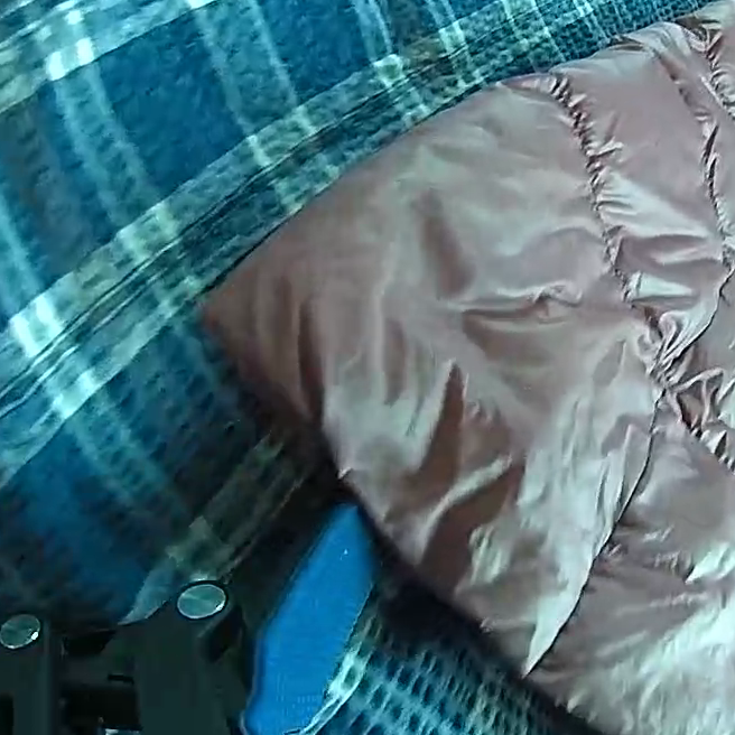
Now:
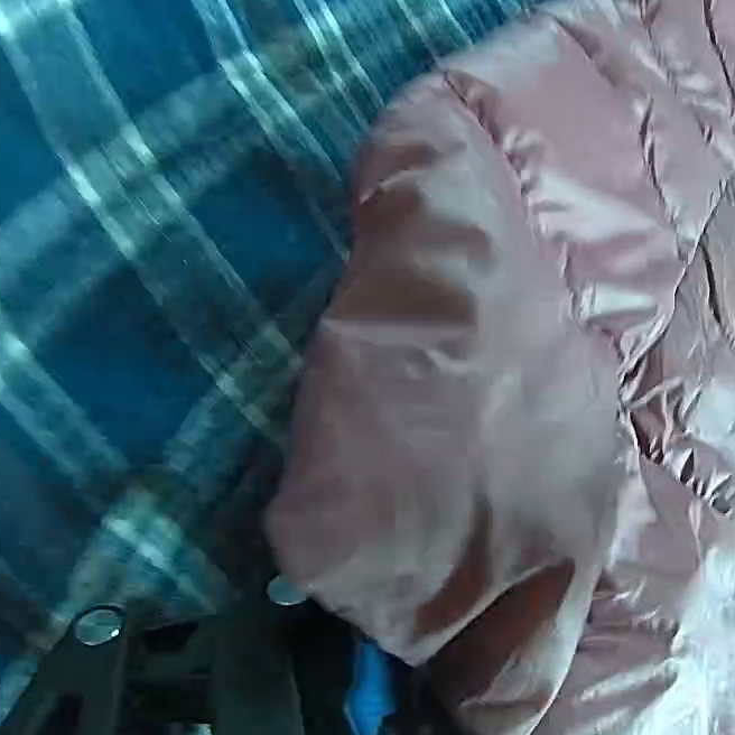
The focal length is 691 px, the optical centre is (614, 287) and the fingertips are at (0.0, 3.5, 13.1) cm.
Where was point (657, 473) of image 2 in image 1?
[698, 446]
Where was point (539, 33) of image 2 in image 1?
[637, 55]
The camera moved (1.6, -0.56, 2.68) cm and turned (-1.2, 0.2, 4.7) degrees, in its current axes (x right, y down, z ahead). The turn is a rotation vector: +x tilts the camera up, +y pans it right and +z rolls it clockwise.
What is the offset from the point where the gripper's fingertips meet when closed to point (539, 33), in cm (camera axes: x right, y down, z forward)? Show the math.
Match in image 1: (637, 55)
Lens distortion: small
With the camera's turn undone = (637, 55) rotated by (1.2, -0.2, -4.7) degrees = (615, 38)
Disparity in x = 615 - 539 = 76 px
Pixels from centre = 615 - 614 = 1 px
Depth = (focal length * move right - pixels from centre * move ahead) / disparity = (691 * 1.6 - 1 * 2.68) / 76 = (1105.6 - 2.68) / 76 = 1102.92 / 76 = 14.5 cm
Right of the camera ~ -1.7 cm
Down from the camera ~ -5.7 cm
Offset = (right, down, depth) - fingertips = (-1.7, -5.7, 14.5) - (0.0, 3.5, 13.1) = (-1.7, -9.2, 1.4) cm
Would the fingertips close on that exact spot? no
